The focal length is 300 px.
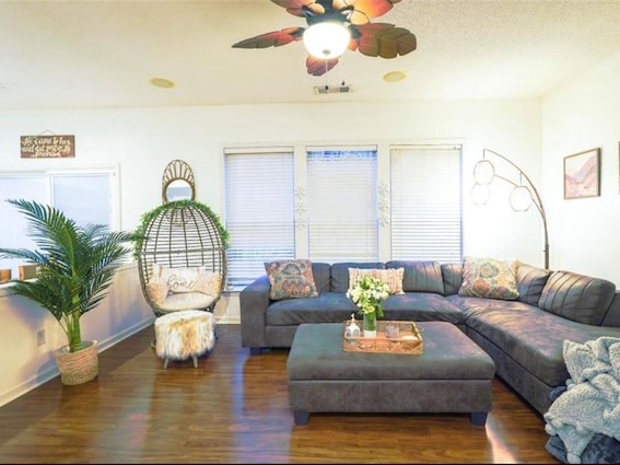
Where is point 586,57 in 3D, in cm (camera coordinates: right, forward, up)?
(264, 268, 167)

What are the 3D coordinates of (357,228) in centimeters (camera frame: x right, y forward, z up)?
(64, 393, 6)

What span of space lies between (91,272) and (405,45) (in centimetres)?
299

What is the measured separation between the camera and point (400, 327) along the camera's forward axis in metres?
2.30

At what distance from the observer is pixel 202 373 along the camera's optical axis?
2.65m

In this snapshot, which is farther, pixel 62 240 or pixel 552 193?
pixel 552 193

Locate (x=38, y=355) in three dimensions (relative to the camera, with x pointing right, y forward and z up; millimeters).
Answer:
(-2260, 2600, -1025)

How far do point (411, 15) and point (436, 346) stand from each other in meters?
2.42

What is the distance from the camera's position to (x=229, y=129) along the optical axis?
397 cm

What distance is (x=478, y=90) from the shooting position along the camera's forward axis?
3.39 metres

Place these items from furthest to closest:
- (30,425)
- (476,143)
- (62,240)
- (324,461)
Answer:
(476,143) > (62,240) > (30,425) > (324,461)

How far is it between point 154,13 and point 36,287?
2.22m

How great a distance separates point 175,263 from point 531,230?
4.63 metres

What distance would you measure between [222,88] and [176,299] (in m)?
2.41

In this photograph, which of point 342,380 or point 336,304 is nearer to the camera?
point 342,380

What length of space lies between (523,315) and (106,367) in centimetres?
378

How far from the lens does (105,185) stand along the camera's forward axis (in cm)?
421

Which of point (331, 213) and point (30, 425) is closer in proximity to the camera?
point (30, 425)

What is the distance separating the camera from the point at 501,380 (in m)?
2.34

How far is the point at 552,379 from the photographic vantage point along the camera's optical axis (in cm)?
176

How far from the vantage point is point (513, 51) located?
261 cm

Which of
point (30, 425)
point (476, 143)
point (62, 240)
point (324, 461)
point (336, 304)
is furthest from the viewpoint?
point (476, 143)

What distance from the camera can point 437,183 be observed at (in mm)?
3808
